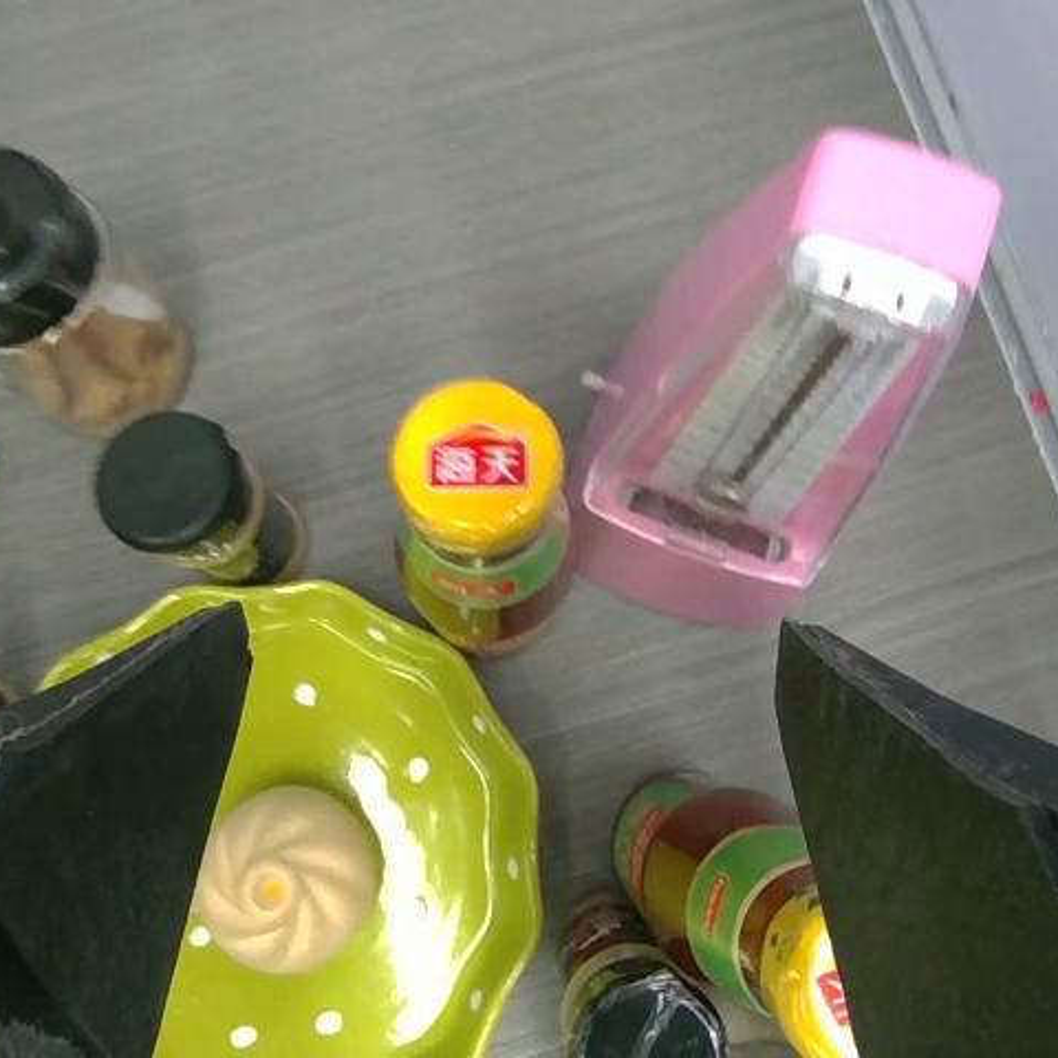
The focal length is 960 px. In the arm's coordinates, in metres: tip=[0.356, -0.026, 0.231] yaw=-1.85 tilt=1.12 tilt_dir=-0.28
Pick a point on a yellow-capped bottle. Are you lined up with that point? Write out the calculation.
Yellow-capped bottle: at (477, 497)
Spot straight below the gripper: (519, 712)
Gap right in the image ≈ -0.006 m
Gap up in the image ≈ 0.029 m
Image right, in the arm's axes = (cos(yaw), sin(yaw)) = (cos(-1.85), sin(-1.85)) = (-0.276, -0.961)
Image up, in the arm's axes = (-sin(yaw), cos(yaw)) = (0.961, -0.276)
Move = gap right · image right + gap up · image up = -0.006 · (-0.276, -0.961) + 0.029 · (0.961, -0.276) = (0.030, -0.002) m
Goal = tip + move = (0.356, -0.026) + (0.030, -0.002) = (0.386, -0.028) m
Distance to move = √(0.030² + (-0.002)²) = 0.030 m
Lined up (within 0.02 m)? 0.030 ≥ 0.02, so no
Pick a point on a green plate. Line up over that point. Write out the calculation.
Green plate: at (402, 728)
Spot straight below the gripper: (519, 712)
Gap right in the image ≈ -0.043 m
Gap up in the image ≈ -0.007 m
Image right, in the arm's axes = (cos(yaw), sin(yaw)) = (cos(-1.85), sin(-1.85)) = (-0.276, -0.961)
Image up, in the arm's axes = (-sin(yaw), cos(yaw)) = (0.961, -0.276)
Move = gap right · image right + gap up · image up = -0.043 · (-0.276, -0.961) + (-0.007) · (0.961, -0.276) = (0.005, 0.043) m
Goal = tip + move = (0.356, -0.026) + (0.005, 0.043) = (0.361, 0.017) m
Distance to move = √(0.005² + 0.043²) = 0.043 m
Already lined up (within 0.02 m)? 0.043 ≥ 0.02, so no
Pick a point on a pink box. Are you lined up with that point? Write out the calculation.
Pink box: at (765, 386)
Spot straight below the gripper: (519, 712)
Gap right in the image ≈ 0.060 m
Gap up in the image ≈ 0.068 m
Image right, in the arm's axes = (cos(yaw), sin(yaw)) = (cos(-1.85), sin(-1.85)) = (-0.276, -0.961)
Image up, in the arm's axes = (-sin(yaw), cos(yaw)) = (0.961, -0.276)
Move = gap right · image right + gap up · image up = 0.060 · (-0.276, -0.961) + 0.068 · (0.961, -0.276) = (0.049, -0.076) m
Goal = tip + move = (0.356, -0.026) + (0.049, -0.076) = (0.405, -0.102) m
Distance to move = √(0.049² + (-0.076)²) = 0.090 m
Lined up (within 0.02 m)? 0.090 ≥ 0.02, so no
